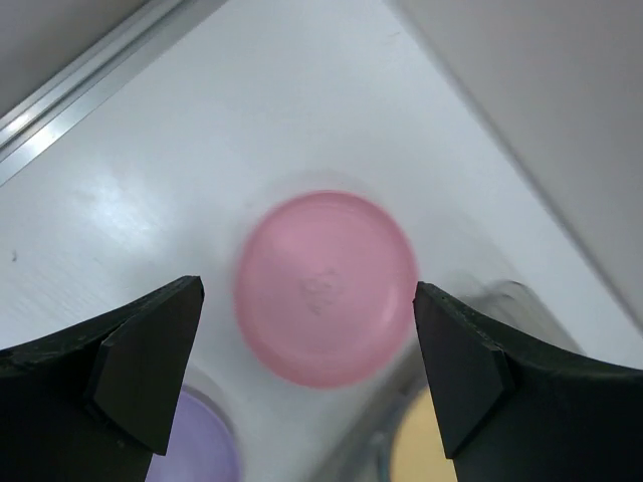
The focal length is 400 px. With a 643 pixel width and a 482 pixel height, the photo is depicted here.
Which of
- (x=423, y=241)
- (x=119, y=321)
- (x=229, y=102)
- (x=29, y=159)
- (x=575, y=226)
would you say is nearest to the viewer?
(x=119, y=321)

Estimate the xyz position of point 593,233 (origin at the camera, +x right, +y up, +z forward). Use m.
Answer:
(0.354, 0.015, 0.509)

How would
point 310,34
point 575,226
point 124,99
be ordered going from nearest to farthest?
1. point 124,99
2. point 310,34
3. point 575,226

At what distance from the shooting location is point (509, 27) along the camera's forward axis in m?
0.385

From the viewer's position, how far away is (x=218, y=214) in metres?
0.381

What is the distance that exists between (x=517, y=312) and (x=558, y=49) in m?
0.262

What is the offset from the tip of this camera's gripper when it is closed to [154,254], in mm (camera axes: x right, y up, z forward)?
(-147, 8, 212)

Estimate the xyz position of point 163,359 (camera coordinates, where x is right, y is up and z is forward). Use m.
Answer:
(-0.046, -0.034, 0.115)

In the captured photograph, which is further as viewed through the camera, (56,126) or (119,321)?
(56,126)

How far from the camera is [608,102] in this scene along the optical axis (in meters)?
0.372

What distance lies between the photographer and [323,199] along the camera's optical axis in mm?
415

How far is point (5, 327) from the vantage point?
0.322 metres

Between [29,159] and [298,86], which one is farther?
[298,86]

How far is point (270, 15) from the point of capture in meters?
0.400

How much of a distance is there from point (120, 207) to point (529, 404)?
1.191ft

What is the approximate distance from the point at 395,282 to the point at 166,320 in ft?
1.156

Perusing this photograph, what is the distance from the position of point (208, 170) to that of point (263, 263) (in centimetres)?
10.5

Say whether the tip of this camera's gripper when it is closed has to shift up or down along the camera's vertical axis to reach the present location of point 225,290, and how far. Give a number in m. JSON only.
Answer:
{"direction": "down", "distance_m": 0.028}

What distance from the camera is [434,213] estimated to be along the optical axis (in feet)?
1.523

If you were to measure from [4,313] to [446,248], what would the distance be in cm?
43.9

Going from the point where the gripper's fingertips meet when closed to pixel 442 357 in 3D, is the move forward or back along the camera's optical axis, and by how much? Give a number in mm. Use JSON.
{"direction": "back", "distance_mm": 36}

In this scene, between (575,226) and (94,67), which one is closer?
(94,67)

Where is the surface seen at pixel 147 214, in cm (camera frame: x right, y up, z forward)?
(-15.9, 2.8, 35.9)

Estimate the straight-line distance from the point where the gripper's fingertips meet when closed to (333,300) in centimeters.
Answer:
27.4

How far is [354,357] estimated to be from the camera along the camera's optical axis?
428 millimetres

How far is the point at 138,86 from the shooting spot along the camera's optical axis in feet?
1.173

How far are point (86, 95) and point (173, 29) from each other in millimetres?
101
